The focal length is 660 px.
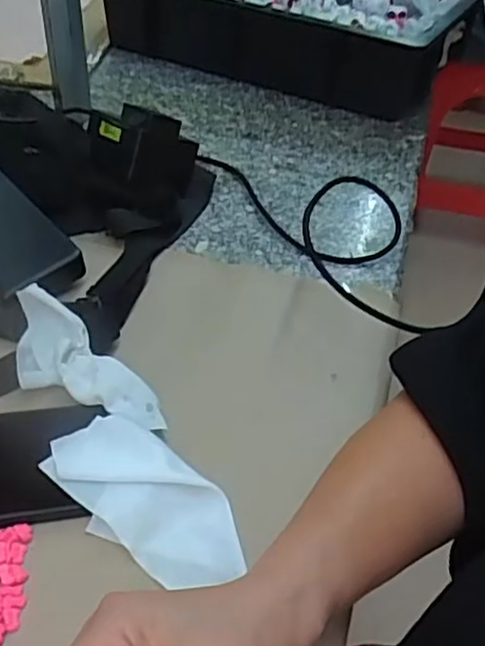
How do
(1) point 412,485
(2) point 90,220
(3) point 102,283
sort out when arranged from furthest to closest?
(2) point 90,220 → (3) point 102,283 → (1) point 412,485

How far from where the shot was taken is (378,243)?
0.594 metres

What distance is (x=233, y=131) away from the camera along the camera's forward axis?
75.7cm

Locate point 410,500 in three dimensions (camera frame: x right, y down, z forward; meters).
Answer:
(0.083, 0.088, 0.321)

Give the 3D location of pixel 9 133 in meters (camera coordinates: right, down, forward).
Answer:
(-0.201, -0.161, 0.584)

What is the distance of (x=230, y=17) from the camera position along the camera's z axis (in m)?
0.821

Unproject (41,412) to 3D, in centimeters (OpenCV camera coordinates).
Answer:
(-12.6, 5.7, 40.6)

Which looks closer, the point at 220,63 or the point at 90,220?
the point at 90,220

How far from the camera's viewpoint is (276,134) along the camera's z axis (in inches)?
30.01

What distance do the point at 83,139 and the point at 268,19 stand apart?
0.328 m

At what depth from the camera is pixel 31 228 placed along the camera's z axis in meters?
0.535

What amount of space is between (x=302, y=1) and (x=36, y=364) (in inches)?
25.15

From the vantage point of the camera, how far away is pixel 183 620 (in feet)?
0.791

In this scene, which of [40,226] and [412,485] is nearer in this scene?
[412,485]

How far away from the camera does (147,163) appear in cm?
57.7

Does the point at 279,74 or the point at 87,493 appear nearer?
the point at 87,493

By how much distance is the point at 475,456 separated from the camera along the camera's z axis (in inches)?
15.01

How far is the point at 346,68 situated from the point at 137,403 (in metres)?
0.537

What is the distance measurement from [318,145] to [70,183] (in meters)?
0.303

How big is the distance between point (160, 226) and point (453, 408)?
0.303 meters

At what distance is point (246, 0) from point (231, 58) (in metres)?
0.069

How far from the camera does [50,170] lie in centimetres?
56.3

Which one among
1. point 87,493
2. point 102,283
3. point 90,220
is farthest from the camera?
point 90,220
